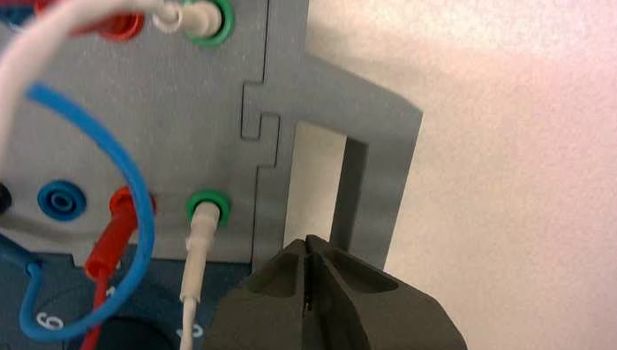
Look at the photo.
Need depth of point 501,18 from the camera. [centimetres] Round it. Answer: The camera is 18 cm from point 501,18.
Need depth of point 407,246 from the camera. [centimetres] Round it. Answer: The camera is 24 cm from point 407,246.
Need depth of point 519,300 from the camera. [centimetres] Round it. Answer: The camera is 26 cm from point 519,300.
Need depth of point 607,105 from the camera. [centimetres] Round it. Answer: The camera is 20 cm from point 607,105.
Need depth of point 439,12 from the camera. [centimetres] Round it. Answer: The camera is 18 cm from point 439,12.
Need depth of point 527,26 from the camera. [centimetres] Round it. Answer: The camera is 18 cm from point 527,26.
